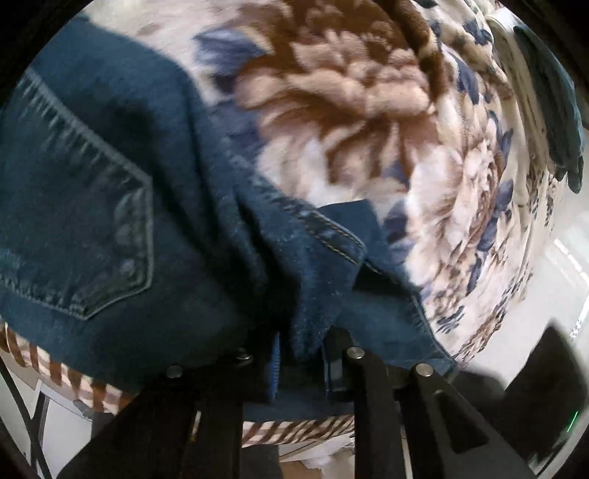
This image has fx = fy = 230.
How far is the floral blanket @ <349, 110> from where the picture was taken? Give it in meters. 0.104 meters
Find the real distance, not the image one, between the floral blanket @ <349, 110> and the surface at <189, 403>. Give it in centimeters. 14.5 centimeters
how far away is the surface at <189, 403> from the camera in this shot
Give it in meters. 0.054 meters
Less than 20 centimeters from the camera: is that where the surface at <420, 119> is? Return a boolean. true
